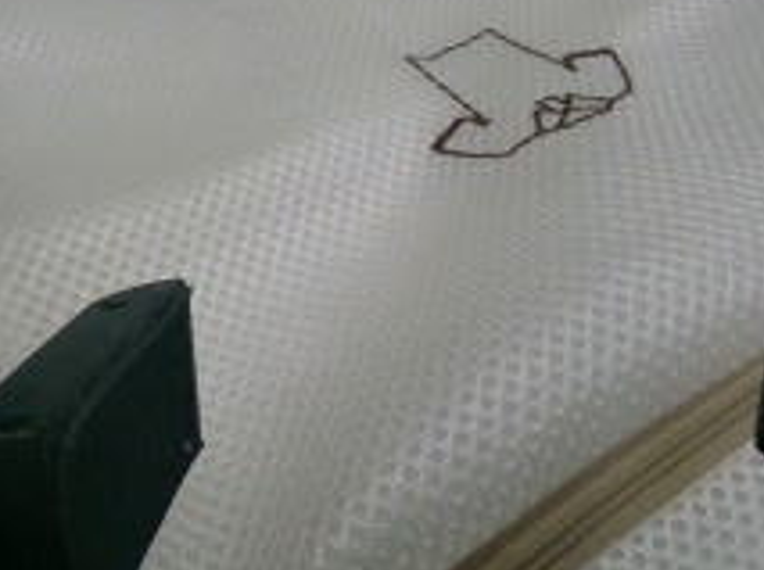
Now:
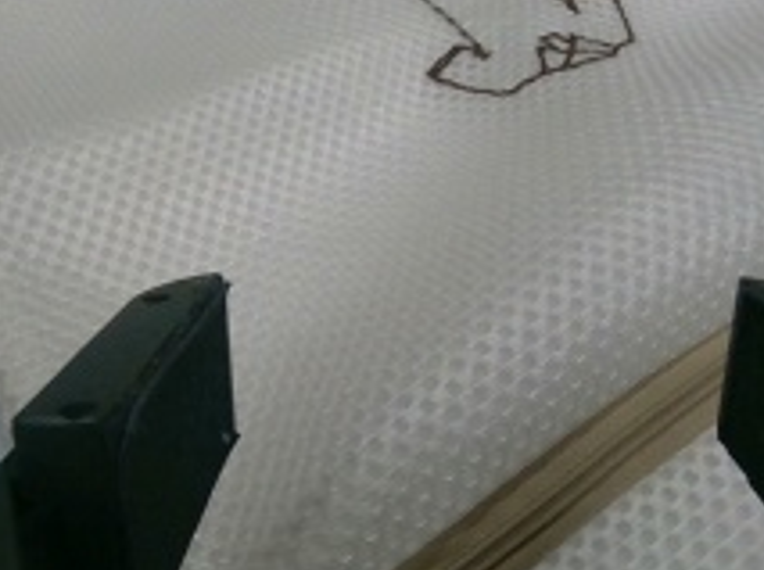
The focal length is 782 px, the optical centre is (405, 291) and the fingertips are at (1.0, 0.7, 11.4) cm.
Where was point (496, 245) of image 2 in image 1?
[494, 310]
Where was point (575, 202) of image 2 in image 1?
[572, 258]
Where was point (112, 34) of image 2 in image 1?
[136, 114]
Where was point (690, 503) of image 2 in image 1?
[699, 534]
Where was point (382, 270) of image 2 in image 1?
[384, 337]
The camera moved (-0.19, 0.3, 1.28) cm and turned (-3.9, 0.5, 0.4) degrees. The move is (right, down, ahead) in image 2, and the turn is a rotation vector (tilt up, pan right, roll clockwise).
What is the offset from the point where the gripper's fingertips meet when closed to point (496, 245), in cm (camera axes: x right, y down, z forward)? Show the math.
Same point in image 1: (494, 310)
Lens distortion: small, but the shift is too small to rely on once the turn is undone
Depth ≈ 15.8 cm
Right of the camera = (x - centre x) · depth / focal length = (496 - 405) · 15.8 / 782 = 1.8 cm
Down from the camera = (y - centre y) · depth / focal length = (245 - 291) · 15.8 / 782 = -0.9 cm
Offset = (right, down, depth) - fingertips = (1.8, -0.9, 15.8) - (1.0, 0.7, 11.4) = (0.8, -1.6, 4.4) cm
Would the fingertips close on that exact spot? no
